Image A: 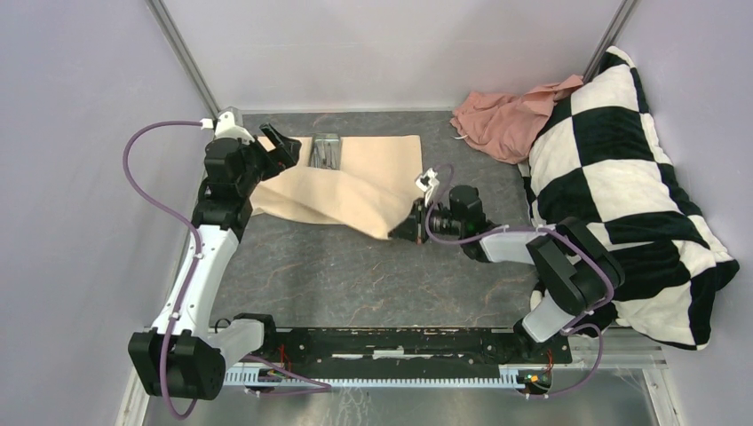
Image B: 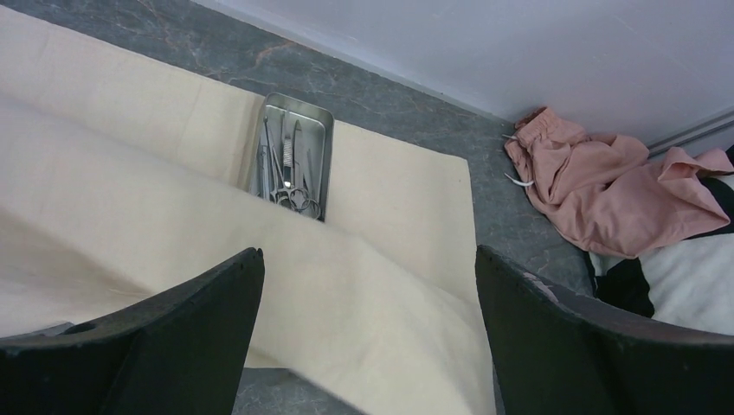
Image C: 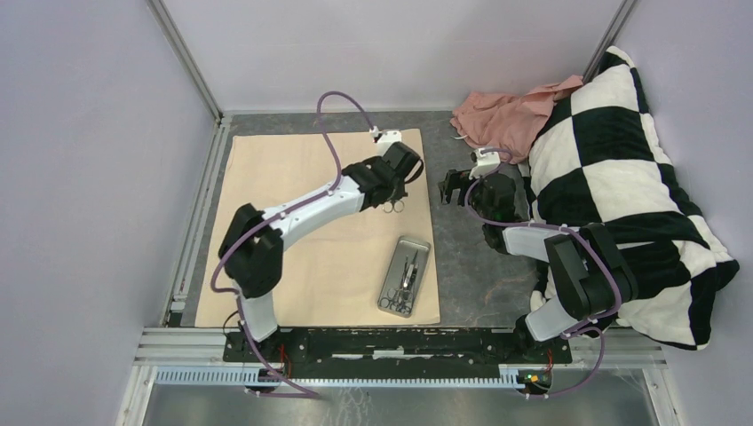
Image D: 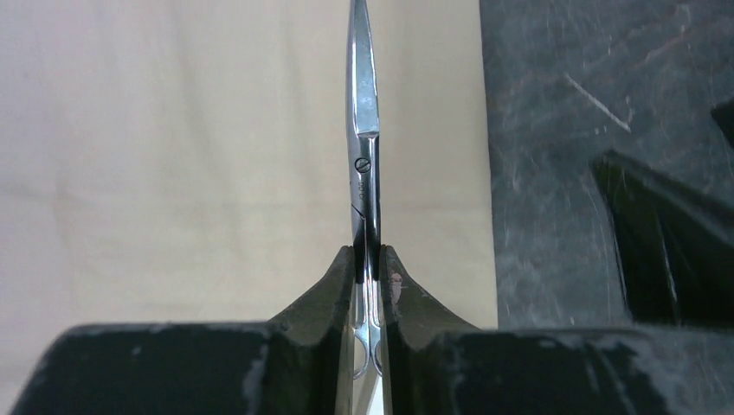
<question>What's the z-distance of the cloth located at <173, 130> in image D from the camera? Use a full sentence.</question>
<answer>The camera is separated from the cloth located at <173, 130> in image D by 248 mm.</answer>
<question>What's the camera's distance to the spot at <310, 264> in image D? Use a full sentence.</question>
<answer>The distance between the camera and the spot at <310, 264> in image D comes out to 267 mm.</answer>
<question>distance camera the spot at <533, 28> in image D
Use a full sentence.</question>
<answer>From the lens, the spot at <533, 28> in image D is about 273 mm away.</answer>
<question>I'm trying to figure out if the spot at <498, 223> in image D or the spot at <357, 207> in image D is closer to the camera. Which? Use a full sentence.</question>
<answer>Between the spot at <498, 223> in image D and the spot at <357, 207> in image D, the one that comes first in depth is the spot at <357, 207> in image D.</answer>
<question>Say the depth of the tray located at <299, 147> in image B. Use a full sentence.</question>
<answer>The distance between the camera and the tray located at <299, 147> in image B comes out to 467 mm.</answer>
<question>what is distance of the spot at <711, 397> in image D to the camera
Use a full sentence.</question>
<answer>The distance between the camera and the spot at <711, 397> in image D comes out to 312 mm.</answer>
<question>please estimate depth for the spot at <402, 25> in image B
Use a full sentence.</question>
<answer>The distance between the lens and the spot at <402, 25> in image B is 535 mm.</answer>
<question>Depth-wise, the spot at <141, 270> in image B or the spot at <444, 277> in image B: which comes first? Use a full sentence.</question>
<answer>The nearer to the camera, of the spot at <141, 270> in image B and the spot at <444, 277> in image B, is the spot at <141, 270> in image B.</answer>
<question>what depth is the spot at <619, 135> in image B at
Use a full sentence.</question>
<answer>In camera coordinates, the spot at <619, 135> in image B has a depth of 746 mm.</answer>
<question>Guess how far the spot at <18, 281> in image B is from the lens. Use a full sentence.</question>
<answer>From the lens, the spot at <18, 281> in image B is about 288 mm away.</answer>
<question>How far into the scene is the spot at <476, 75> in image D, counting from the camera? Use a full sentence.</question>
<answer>The spot at <476, 75> in image D is at a depth of 268 mm.</answer>
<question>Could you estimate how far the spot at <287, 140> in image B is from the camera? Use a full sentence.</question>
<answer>From the lens, the spot at <287, 140> in image B is about 463 mm away.</answer>
